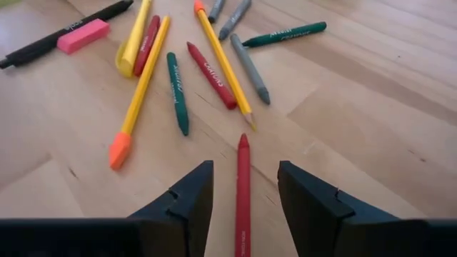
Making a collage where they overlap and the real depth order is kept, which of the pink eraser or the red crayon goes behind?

the pink eraser

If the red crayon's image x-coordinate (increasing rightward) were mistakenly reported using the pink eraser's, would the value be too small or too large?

too small

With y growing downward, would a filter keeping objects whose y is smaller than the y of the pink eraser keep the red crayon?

no

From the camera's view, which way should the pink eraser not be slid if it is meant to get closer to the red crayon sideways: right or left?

left

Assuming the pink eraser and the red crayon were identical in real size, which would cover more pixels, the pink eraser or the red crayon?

the red crayon

